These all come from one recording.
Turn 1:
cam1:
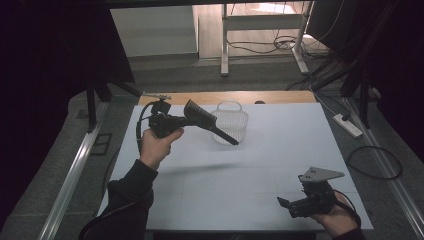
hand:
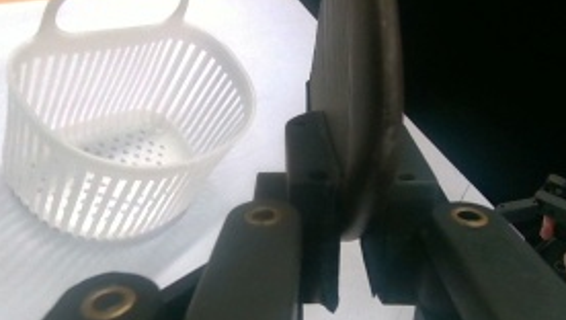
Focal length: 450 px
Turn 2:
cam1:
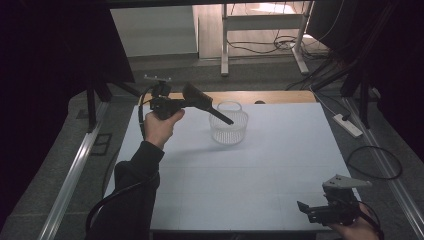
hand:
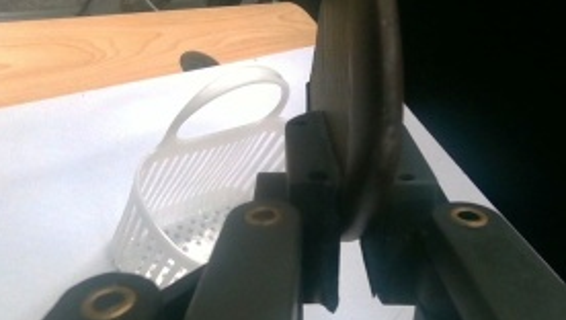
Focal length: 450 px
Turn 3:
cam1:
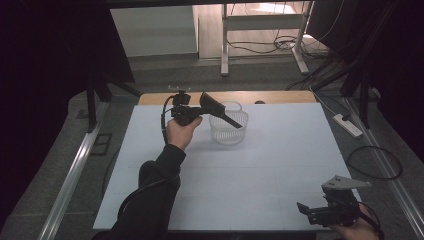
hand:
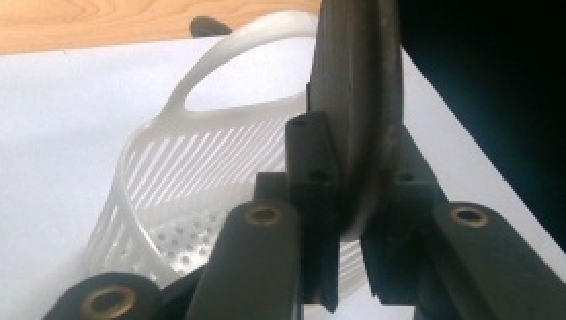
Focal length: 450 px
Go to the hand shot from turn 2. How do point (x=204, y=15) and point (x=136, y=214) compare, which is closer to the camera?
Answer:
point (x=136, y=214)
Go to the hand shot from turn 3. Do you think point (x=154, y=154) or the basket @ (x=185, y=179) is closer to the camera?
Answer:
point (x=154, y=154)
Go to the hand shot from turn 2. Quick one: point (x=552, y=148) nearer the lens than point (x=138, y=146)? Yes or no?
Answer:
no
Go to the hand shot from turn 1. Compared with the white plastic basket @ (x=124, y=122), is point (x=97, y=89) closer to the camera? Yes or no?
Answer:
yes
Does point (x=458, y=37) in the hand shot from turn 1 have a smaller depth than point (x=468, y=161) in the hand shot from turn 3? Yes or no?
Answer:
no
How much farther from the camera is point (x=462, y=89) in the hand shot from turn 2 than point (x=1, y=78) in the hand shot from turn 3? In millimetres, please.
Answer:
808mm
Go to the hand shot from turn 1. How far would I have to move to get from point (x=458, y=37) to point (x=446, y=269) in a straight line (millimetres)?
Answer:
approx. 1109mm
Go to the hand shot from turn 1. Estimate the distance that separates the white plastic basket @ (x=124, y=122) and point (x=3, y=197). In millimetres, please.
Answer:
approx. 99mm
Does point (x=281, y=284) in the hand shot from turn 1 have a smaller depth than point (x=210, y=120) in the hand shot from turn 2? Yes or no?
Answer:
yes
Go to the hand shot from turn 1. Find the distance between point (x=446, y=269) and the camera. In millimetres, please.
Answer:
approx. 70mm
